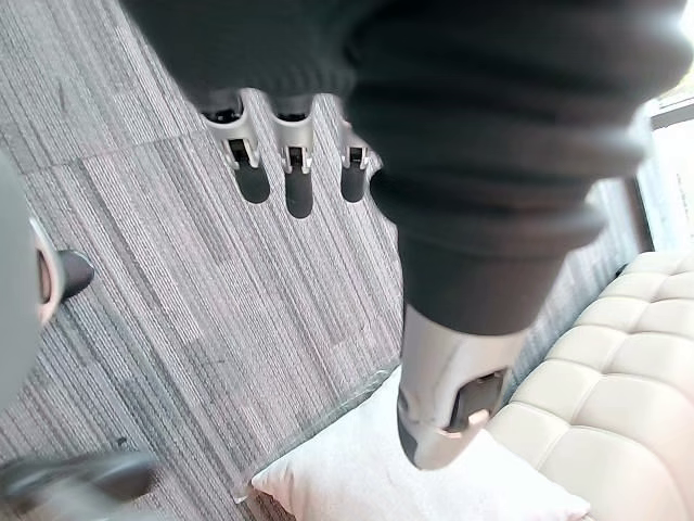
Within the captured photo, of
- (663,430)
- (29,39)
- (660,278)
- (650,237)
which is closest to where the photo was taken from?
(29,39)

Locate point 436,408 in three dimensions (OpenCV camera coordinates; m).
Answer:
(0.020, 0.036, 0.084)

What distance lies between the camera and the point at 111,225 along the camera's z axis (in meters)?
0.50

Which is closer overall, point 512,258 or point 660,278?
point 512,258

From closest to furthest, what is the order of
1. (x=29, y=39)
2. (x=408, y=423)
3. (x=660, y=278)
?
(x=408, y=423) < (x=29, y=39) < (x=660, y=278)

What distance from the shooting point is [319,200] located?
26.64 inches

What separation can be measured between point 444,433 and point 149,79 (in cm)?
65.9

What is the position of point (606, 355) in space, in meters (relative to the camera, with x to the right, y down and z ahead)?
(0.663, 0.230, 0.876)

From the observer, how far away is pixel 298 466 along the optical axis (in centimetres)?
57.1

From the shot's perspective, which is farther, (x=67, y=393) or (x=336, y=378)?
(x=336, y=378)

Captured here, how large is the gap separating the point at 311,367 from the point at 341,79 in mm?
636

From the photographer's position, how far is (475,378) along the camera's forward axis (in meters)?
0.08

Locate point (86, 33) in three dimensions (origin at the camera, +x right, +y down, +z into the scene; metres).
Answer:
(-0.400, -0.348, 0.485)

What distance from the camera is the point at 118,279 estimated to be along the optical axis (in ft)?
1.63

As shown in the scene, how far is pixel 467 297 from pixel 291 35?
6.0cm

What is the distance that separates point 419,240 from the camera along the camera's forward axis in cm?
6.5

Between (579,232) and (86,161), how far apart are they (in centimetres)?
62.4

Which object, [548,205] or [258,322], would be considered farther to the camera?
[258,322]

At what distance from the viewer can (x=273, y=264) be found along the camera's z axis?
24.46 inches

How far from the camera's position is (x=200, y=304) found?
0.56m

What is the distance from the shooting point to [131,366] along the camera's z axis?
1.645ft

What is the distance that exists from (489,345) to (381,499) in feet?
1.75

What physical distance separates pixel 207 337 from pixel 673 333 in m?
1.12
